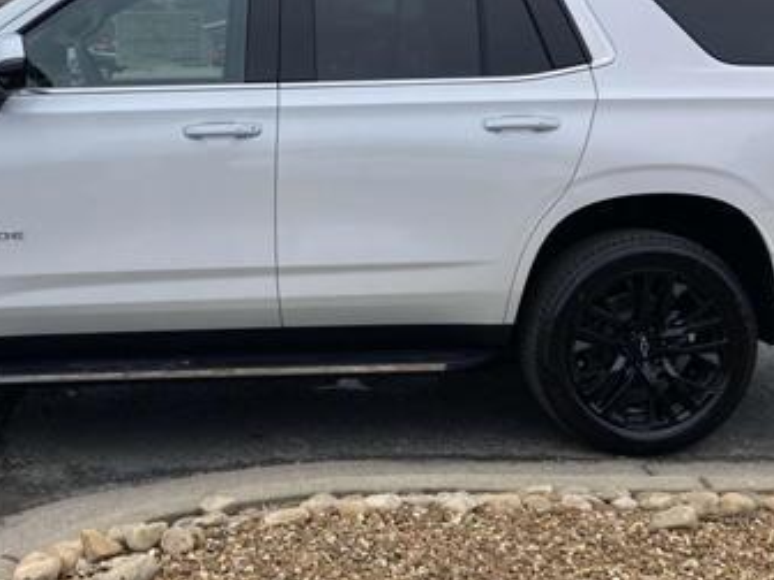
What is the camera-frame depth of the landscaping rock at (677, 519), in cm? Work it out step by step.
Opposite edges: (650, 521), (699, 516)
Real size across the view ≈ 14.8 cm
Size in pixels = √((699 - 650)² + (521 - 516)²) = 49 px
Focal length ≈ 1150 px
Depth = focal length · real size / size in pixels = 1150 · 14.8 / 49 = 347.3 cm
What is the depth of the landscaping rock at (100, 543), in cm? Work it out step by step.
Opposite edges: (82, 547), (124, 547)
Real size across the view ≈ 12.5 cm
Size in pixels = 124 - 82 = 42 px
Depth = focal length · real size / size in pixels = 1150 · 12.5 / 42 = 342.3 cm
